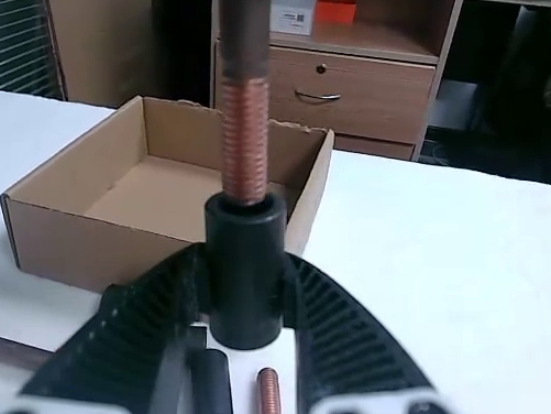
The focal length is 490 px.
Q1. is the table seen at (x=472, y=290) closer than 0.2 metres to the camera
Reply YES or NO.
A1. NO.

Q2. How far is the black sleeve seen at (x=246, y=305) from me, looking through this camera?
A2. Roughly 0.120 metres from the viewpoint.

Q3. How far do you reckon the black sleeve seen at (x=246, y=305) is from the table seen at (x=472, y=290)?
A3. Just about 0.224 metres.

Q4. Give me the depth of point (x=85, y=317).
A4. Approximately 0.256 metres.

